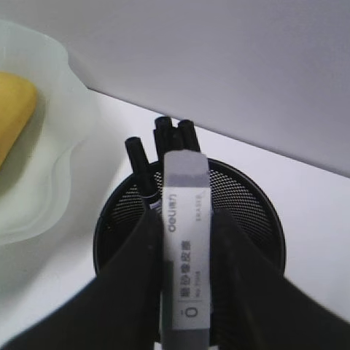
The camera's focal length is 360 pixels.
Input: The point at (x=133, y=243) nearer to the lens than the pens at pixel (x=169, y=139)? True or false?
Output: true
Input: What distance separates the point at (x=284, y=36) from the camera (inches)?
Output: 7.8 inches
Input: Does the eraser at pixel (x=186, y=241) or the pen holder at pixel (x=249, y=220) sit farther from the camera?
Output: the pen holder
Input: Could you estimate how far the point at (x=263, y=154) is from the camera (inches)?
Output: 11.3 inches
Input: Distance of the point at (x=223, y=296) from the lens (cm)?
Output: 9.4 centimetres
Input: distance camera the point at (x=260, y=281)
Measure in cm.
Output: 7.7 centimetres
